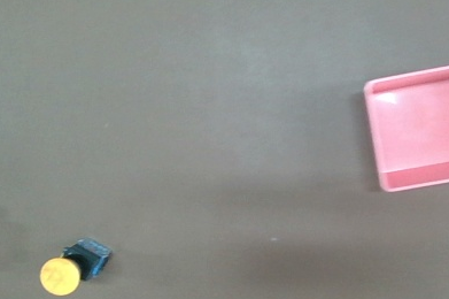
[request] For this image, determine the depth of the yellow button. Reply in plain English.
[reply] The camera is separated from the yellow button by 17.5 inches.
[request] Please check if the yellow button's width goes beyond 3 inches.
[reply] no
